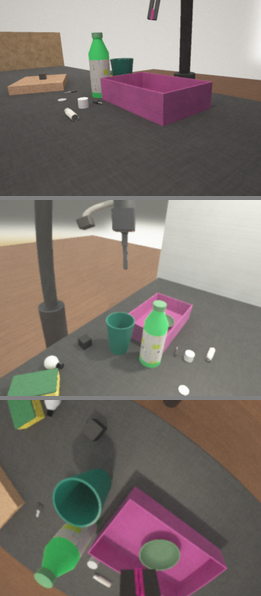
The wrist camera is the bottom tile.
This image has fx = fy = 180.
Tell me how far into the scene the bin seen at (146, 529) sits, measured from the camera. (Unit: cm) 35.1 centimetres
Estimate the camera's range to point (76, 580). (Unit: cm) 45.9 centimetres
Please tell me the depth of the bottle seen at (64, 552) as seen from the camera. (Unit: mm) 242 millimetres
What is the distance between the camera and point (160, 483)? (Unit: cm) 31.4 centimetres
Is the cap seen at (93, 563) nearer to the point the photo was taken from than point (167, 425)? no
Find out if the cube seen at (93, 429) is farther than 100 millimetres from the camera yes
